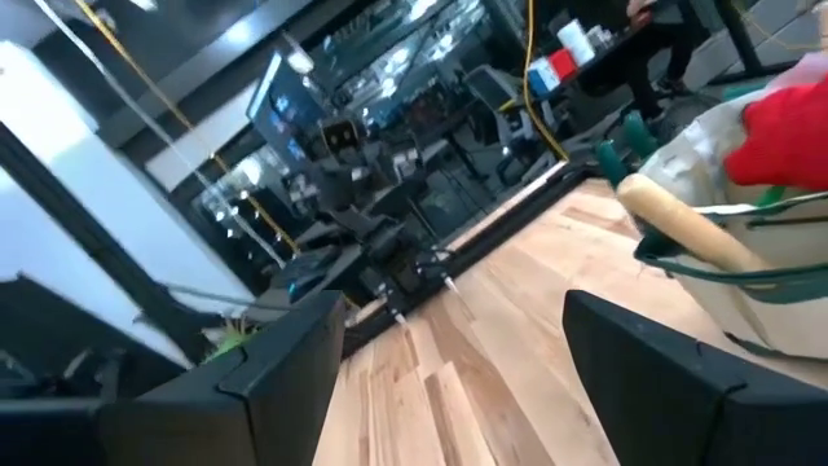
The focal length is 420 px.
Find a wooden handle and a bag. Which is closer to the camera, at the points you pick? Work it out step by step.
Wooden handle: pixel (644, 198), depth ~ 20.3 cm
Bag: pixel (766, 306), depth ~ 23.3 cm
Comparison: 20.3 < 23.3
Closer: wooden handle
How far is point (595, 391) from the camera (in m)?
0.09
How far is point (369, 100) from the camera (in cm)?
410.1
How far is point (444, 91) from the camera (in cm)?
405.0
